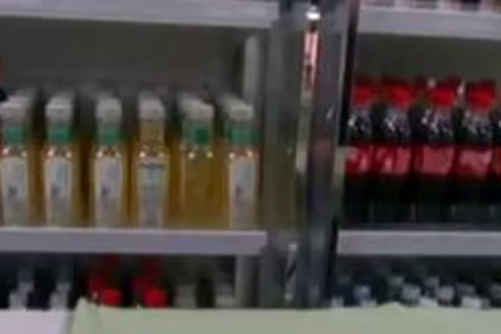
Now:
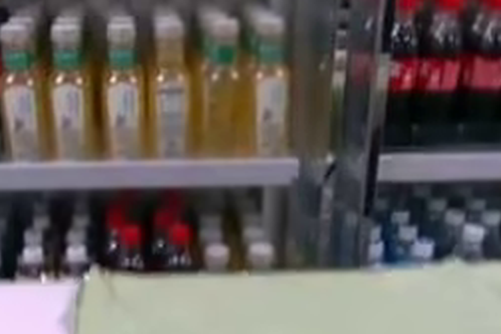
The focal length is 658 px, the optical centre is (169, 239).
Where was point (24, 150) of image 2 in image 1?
[15, 215]
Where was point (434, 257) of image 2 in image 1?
hidden
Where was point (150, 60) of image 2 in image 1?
[133, 138]
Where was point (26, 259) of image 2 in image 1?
hidden
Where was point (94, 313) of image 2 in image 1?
out of view
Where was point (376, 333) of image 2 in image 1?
out of view
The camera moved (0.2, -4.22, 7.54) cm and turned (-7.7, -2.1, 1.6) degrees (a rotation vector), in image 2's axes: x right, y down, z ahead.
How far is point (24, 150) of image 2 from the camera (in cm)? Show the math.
Same point in image 1: (15, 215)
Lens distortion: small
Corrected for the turn = (15, 215) rotated by (7.7, 2.1, -1.6) degrees = (37, 130)
Shift in y = 130 - 150 = -20 px
Pixels from centre = 130 - 239 = -109 px
Depth = (focal length × move down - pixels from centre × move ahead) / shift = (658 × (-4.22) - (-109) × 7.54) / (-20) = (-2776.76 - (-821.86)) / (-20) = -1954.9 / (-20) = 97.7 cm
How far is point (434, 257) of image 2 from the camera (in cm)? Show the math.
Same point in image 1: hidden, so can't triangulate
Estimated depth ≈ 110.1 cm
